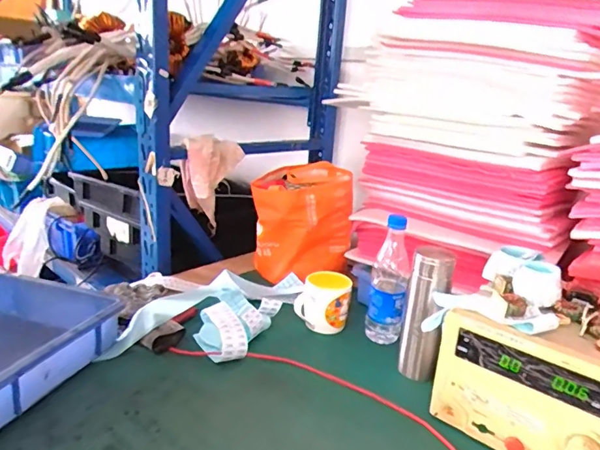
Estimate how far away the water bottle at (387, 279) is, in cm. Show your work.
Edge pixels: (400, 214), (380, 344)
Physical size ≈ 23.3 cm
Apparent size = √((400 - 380)² + (344 - 214)²) = 132 px
Focal length ≈ 460 px
Distance from the camera = focal length × physical size / apparent size = 460 × 23.3 / 132 = 81.2 cm
